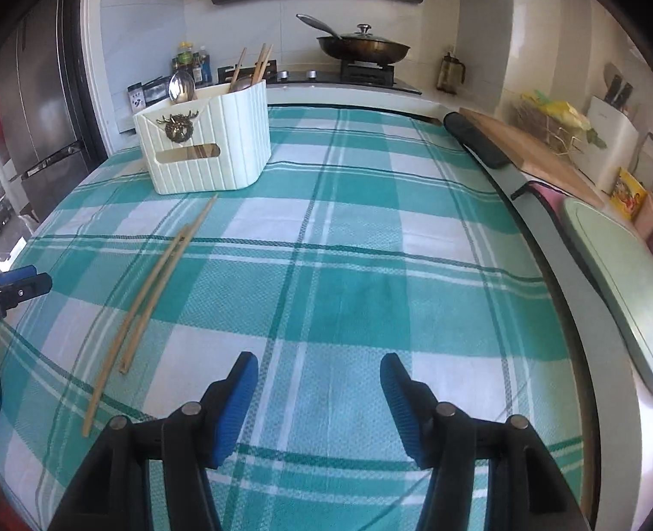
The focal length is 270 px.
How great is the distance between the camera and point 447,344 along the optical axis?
175 millimetres

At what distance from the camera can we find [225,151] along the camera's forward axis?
10.62 inches

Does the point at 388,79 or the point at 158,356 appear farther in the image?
the point at 388,79

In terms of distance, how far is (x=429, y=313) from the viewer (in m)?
0.194

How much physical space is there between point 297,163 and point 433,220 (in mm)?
205

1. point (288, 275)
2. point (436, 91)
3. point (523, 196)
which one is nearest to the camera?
point (288, 275)

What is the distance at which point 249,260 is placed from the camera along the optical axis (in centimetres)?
22.8

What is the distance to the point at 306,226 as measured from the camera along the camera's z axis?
0.860 feet

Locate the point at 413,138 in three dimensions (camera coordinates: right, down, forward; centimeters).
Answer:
(17.7, -26.1, 47.5)

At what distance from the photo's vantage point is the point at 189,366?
15.7 cm

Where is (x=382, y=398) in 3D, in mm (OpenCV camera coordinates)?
(36, 83, 149)

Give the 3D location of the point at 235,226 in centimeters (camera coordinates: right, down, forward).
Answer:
(-9.4, -4.2, 26.2)

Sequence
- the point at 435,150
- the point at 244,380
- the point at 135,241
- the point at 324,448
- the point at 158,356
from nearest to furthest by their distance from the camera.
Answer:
the point at 244,380, the point at 324,448, the point at 158,356, the point at 135,241, the point at 435,150

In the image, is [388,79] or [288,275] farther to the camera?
[388,79]

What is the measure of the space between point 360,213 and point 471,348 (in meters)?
0.175

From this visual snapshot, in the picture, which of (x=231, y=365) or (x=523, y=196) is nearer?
(x=231, y=365)

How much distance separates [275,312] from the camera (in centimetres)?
19.2

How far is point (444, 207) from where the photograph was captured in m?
0.298

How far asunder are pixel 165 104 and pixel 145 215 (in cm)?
17.6

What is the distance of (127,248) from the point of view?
239 millimetres

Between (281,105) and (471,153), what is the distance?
0.493 m

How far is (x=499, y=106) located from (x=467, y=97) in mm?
251

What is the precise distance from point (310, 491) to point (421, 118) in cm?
77.6
